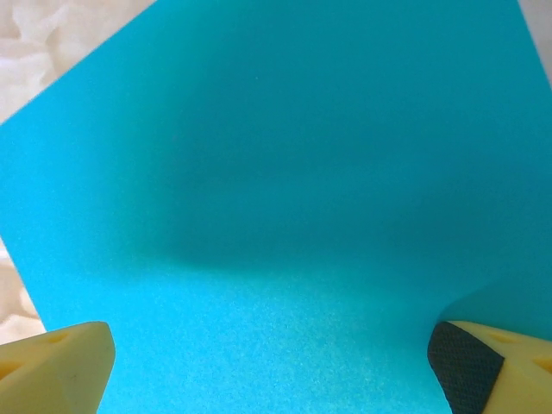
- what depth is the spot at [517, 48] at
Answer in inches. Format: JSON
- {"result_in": 2.9}
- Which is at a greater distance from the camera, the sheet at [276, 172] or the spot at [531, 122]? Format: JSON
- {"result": "sheet at [276, 172]"}
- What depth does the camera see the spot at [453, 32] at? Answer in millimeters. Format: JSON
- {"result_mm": 78}
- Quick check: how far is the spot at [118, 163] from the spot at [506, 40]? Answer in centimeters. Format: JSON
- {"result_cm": 11.4}
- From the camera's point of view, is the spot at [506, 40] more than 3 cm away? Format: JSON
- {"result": true}
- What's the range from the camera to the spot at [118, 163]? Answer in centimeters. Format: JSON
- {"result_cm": 11.5}
